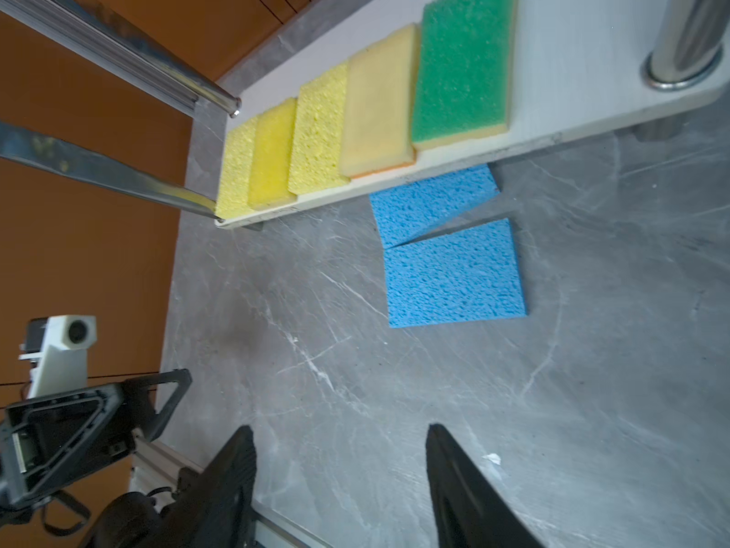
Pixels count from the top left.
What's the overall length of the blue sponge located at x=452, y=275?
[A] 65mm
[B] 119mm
B
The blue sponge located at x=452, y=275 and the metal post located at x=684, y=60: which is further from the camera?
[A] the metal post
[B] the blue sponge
B
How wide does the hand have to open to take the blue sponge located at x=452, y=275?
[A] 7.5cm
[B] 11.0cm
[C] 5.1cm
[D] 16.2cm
A
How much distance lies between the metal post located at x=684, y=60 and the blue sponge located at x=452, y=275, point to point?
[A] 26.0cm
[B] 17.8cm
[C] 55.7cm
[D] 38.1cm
B
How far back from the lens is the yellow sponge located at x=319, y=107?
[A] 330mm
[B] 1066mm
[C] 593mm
A
